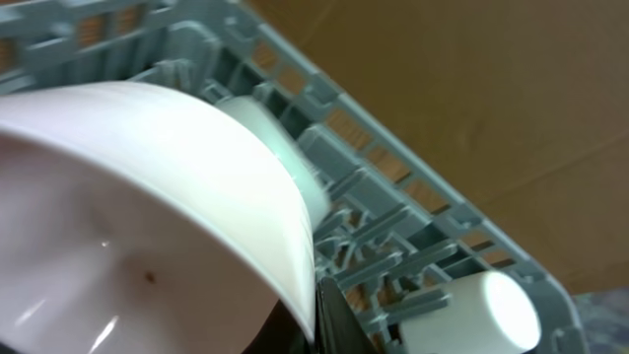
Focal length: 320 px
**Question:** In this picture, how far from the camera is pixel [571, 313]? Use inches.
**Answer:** I'd estimate 12.2 inches.

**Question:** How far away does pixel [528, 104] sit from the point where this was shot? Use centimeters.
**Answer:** I'd say 39.6 centimeters.

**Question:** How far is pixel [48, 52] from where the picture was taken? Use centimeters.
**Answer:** Looks like 18.8 centimeters.

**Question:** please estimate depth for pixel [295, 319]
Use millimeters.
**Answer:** Its depth is about 67 millimeters.

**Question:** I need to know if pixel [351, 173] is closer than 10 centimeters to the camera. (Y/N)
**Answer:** N

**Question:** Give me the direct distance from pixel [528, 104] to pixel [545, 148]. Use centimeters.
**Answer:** Close to 6.6 centimeters.

